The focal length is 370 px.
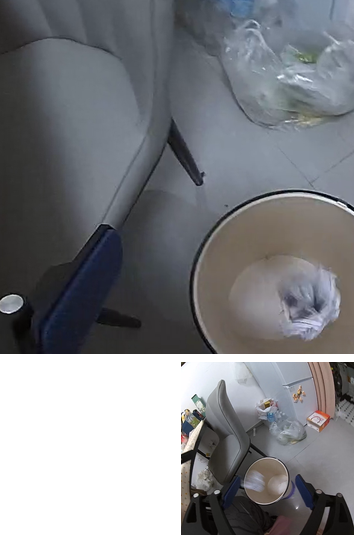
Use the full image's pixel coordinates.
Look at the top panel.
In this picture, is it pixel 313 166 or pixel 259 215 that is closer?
pixel 259 215

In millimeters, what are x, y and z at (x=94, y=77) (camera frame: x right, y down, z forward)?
(-132, -150, 553)

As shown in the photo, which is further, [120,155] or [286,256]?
[286,256]

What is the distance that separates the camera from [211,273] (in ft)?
1.546

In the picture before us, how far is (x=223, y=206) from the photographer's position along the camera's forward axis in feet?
2.922

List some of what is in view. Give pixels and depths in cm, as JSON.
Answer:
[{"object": "crumpled printed paper ball", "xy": [310, 300], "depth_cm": 57.3}, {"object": "round cream bin", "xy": [352, 224], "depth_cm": 42.2}]

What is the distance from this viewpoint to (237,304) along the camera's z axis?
1.986ft

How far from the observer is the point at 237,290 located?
2.005 ft

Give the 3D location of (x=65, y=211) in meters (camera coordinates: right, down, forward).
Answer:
(-0.146, 0.047, 0.464)

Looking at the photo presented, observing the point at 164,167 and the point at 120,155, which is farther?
the point at 164,167

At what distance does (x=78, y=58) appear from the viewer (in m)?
0.581

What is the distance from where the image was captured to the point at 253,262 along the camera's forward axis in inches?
24.09

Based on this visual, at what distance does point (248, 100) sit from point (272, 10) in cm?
25.7

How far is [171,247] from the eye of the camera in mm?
874

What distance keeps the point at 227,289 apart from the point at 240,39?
567mm

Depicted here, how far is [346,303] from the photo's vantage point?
525mm

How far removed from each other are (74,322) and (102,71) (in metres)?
0.517

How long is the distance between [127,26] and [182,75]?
0.671 meters
